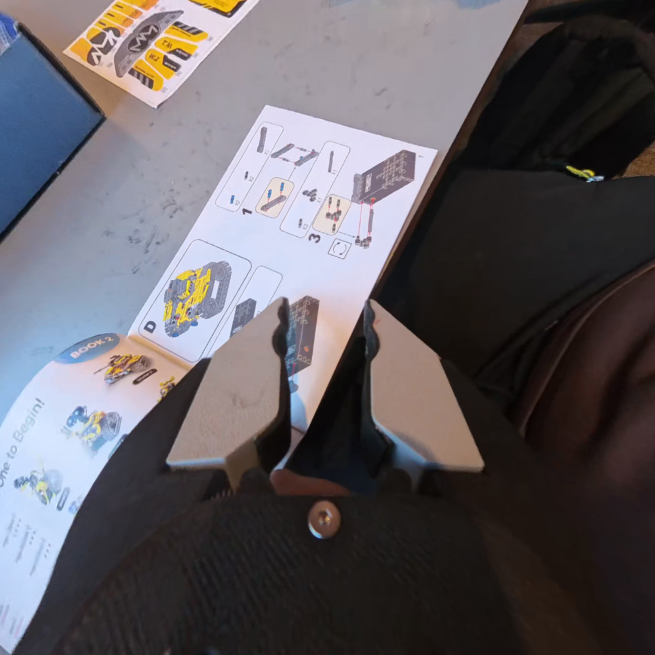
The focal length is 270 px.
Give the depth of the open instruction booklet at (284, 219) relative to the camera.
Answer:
That's 7.0 inches.
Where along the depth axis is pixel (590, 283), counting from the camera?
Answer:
It's about 8.4 inches away.
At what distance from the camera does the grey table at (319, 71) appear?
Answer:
7.9 inches, roughly.
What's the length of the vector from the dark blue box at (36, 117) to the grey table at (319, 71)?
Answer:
I get 7.7 inches.
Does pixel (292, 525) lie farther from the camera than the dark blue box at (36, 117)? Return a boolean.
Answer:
False
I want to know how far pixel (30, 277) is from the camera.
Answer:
About 7.6 inches.
